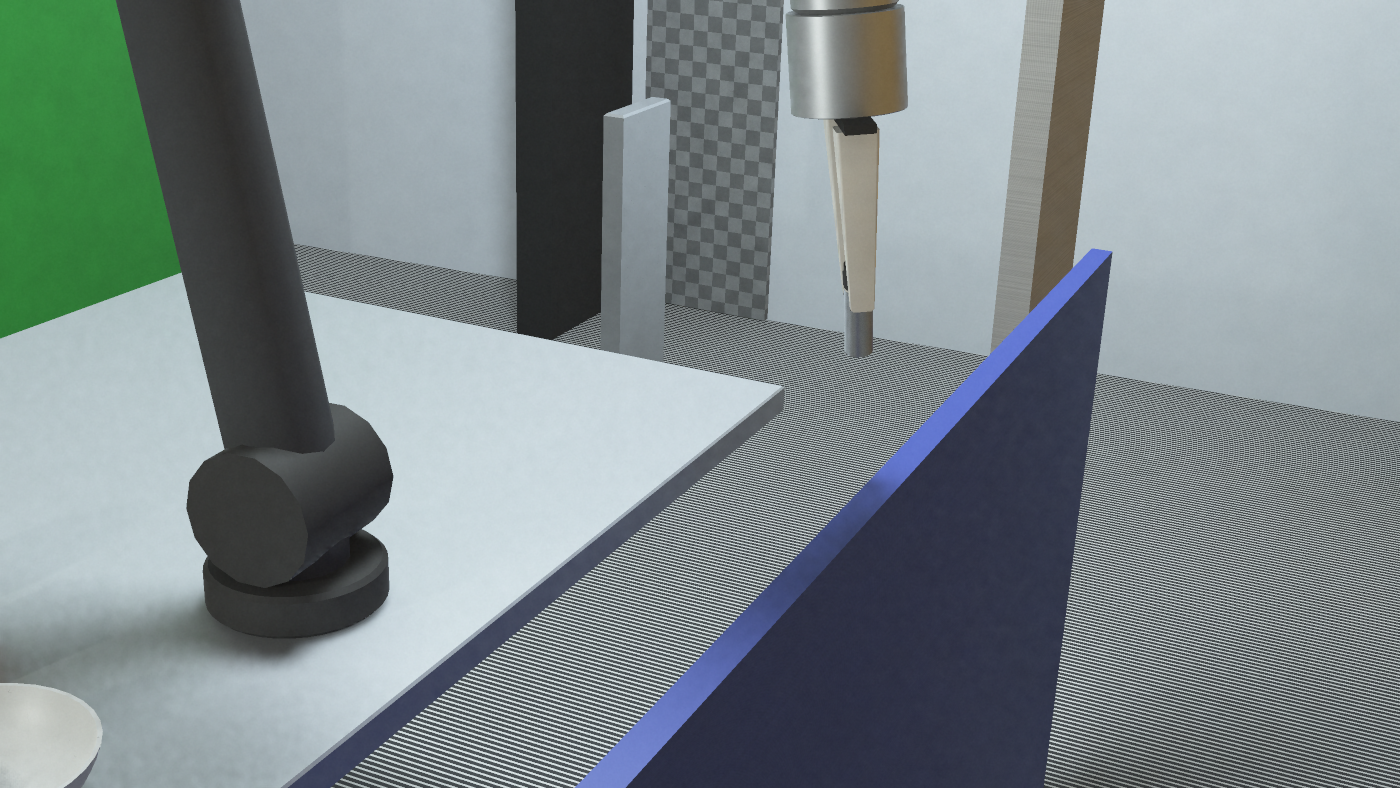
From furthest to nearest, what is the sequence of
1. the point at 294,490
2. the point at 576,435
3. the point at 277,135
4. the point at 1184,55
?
the point at 277,135
the point at 1184,55
the point at 576,435
the point at 294,490

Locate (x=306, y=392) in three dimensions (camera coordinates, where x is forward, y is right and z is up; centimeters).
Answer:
(123.3, -29.0, 0.1)

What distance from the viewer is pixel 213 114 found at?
115.9 cm

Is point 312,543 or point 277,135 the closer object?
point 312,543

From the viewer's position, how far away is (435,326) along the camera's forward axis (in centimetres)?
192.3

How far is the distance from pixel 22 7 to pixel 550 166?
1372 mm

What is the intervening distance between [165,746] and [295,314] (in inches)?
12.52

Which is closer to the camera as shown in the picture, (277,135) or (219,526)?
(219,526)

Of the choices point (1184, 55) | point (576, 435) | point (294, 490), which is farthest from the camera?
point (1184, 55)

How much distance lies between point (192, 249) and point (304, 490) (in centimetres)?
19.0

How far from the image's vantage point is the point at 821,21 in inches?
38.19

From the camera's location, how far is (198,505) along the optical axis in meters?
1.242

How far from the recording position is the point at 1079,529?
3.142 metres

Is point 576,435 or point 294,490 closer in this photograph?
point 294,490

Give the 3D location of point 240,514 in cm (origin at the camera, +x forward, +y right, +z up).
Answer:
(123.0, -33.8, -8.9)

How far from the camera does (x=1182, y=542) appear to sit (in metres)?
3.105

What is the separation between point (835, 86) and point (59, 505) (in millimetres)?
838

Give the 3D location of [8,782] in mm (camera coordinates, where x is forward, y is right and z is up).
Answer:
(1062, -440, -247)

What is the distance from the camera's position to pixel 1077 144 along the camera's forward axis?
1914 millimetres

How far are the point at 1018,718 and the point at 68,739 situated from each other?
89.1cm

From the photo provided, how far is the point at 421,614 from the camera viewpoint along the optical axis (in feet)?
4.241

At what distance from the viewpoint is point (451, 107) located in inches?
172.20

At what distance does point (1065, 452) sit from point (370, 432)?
2.152 feet
